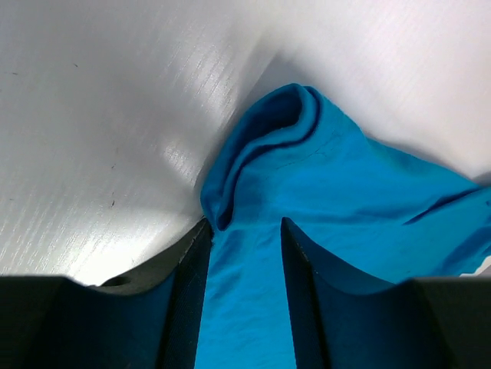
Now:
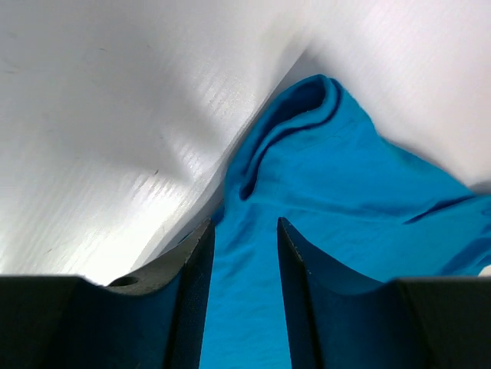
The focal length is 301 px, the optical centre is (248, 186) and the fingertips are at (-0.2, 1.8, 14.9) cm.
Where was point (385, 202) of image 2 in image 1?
[382, 206]
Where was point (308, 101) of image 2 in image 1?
[283, 113]
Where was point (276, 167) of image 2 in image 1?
[255, 186]
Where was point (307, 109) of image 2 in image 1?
[282, 125]
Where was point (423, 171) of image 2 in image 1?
[422, 170]
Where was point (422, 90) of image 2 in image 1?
[418, 86]
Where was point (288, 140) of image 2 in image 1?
[264, 158]
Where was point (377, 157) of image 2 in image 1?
[368, 164]
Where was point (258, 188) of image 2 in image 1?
[237, 214]
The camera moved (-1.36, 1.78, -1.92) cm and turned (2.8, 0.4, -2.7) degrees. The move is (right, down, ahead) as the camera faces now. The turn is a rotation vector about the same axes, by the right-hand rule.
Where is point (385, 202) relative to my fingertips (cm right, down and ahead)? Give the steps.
Match in image 1: (382, 206)
Lens distortion: small
With the camera's turn undone = (382, 206) rotated by (-2.8, -0.4, 2.7) degrees = (379, 227)
Parallax in y = 227 - 202 = 25 px
Pixels from centre = 227 - 186 = 41 px
Depth = (focal length * move down - pixels from centre * move ahead) / parallax = (301 * 1.78 - 41 * (-1.92)) / 25 = (535.78 - (-78.72)) / 25 = 614.5 / 25 = 24.6 cm
Right of the camera = (x - centre x) * depth / focal length = (385 - 248) * 24.6 / 301 = 11.2 cm
Down from the camera = (y - centre y) * depth / focal length = (202 - 186) * 24.6 / 301 = 1.3 cm
Offset = (right, down, depth) - fingertips = (11.2, 1.3, 24.6) - (-0.2, 1.8, 14.9) = (11.4, -0.5, 9.7) cm
Would closing now pinch that exact spot? no
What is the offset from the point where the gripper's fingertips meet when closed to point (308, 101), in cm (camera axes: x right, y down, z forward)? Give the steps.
Match in image 1: (283, 113)
Lens distortion: small
With the camera's turn undone = (283, 113) rotated by (-2.8, -0.4, 2.7) degrees = (284, 130)
Parallax in y = 130 - 101 = 29 px
Pixels from centre = 130 - 186 = -56 px
Depth = (focal length * move down - pixels from centre * move ahead) / parallax = (301 * 1.78 - (-56) * (-1.92)) / 29 = (535.78 - 107.52) / 29 = 428.26 / 29 = 14.8 cm
Right of the camera = (x - centre x) * depth / focal length = (308 - 248) * 14.8 / 301 = 3.0 cm
Down from the camera = (y - centre y) * depth / focal length = (101 - 186) * 14.8 / 301 = -4.2 cm
Offset = (right, down, depth) - fingertips = (3.0, -4.2, 14.8) - (-0.2, 1.8, 14.9) = (3.2, -6.0, -0.1) cm
Would closing now pinch that exact spot? no
